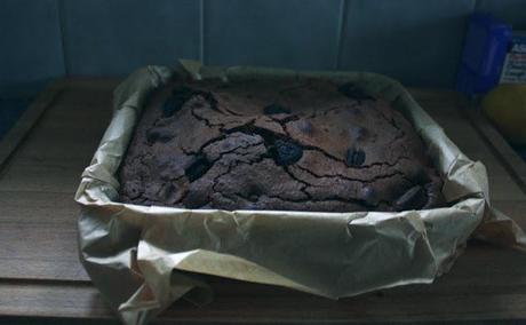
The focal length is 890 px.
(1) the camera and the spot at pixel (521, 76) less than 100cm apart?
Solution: yep
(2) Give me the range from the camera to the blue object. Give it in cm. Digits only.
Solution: 76.7
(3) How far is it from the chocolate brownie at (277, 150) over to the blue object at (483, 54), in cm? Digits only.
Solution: 24.1
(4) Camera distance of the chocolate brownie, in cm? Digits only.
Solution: 63.1
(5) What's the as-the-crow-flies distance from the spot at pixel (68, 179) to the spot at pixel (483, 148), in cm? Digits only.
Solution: 33.6
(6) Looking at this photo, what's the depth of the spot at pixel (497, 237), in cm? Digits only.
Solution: 62.4
